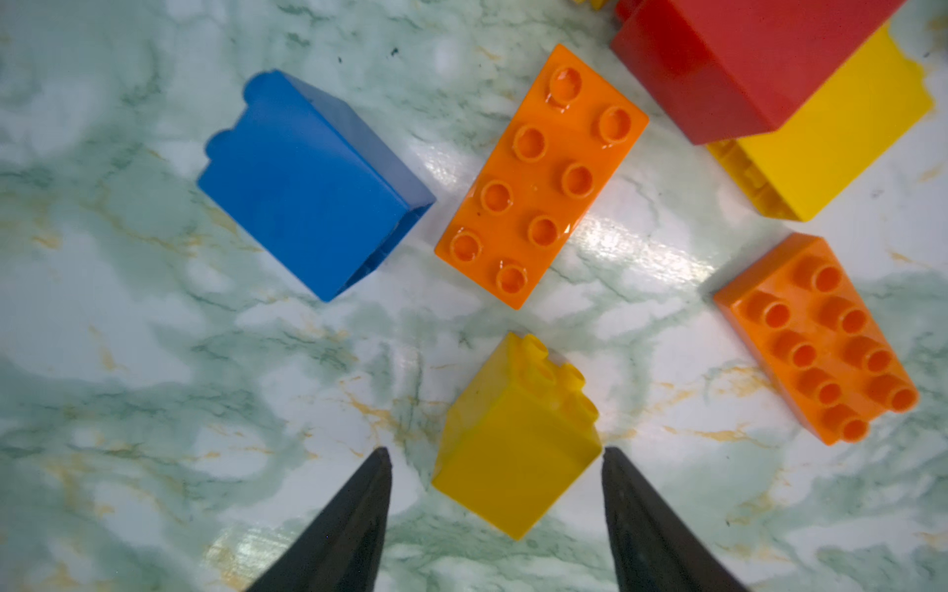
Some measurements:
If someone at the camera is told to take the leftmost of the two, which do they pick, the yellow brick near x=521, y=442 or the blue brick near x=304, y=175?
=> The blue brick
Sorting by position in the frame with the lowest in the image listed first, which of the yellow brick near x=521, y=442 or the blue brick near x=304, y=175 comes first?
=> The yellow brick
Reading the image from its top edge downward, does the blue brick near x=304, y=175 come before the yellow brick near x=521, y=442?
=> Yes
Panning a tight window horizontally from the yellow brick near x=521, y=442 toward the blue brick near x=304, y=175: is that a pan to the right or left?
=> Left
